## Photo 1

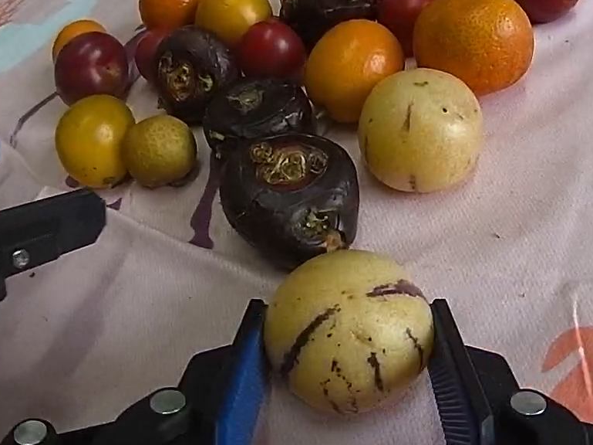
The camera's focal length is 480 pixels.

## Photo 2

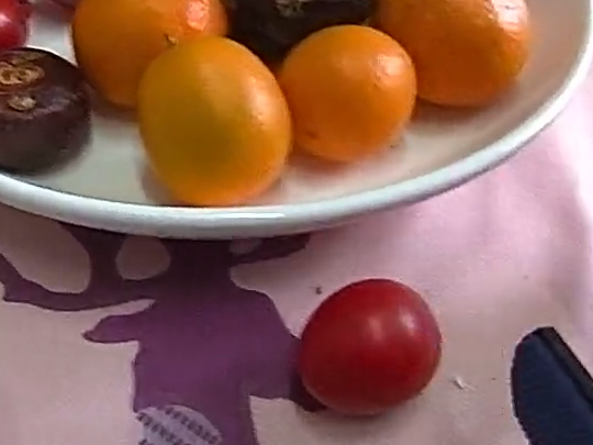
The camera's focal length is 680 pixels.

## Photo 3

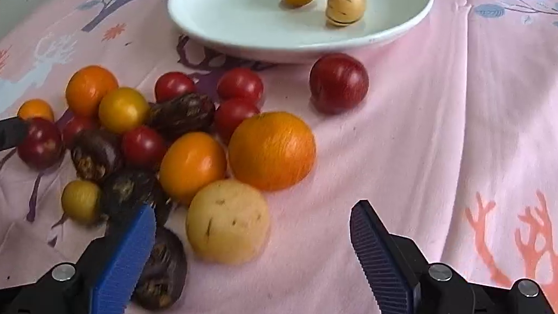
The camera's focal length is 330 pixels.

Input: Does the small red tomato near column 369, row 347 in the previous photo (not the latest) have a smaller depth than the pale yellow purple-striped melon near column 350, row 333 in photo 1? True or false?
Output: False
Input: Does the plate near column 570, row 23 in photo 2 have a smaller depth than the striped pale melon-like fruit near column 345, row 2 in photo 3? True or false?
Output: True
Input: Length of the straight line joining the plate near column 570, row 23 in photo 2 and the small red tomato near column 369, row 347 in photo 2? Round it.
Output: About 5 inches
